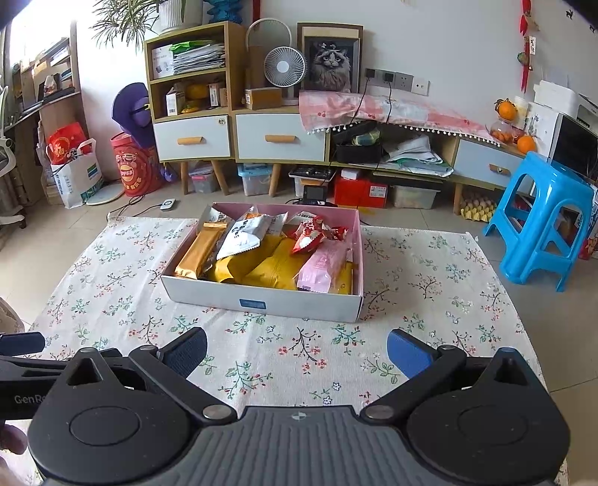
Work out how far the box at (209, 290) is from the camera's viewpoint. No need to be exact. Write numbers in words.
thirty-two centimetres
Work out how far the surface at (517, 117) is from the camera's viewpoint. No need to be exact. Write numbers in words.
ninety-two centimetres
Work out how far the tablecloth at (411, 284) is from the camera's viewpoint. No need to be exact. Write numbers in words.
thirty-eight centimetres
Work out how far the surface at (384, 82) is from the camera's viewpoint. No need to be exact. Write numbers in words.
one hundred four centimetres
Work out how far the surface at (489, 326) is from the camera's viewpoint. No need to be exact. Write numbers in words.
thirty-two centimetres
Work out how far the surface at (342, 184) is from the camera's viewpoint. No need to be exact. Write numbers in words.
one hundred fourteen centimetres
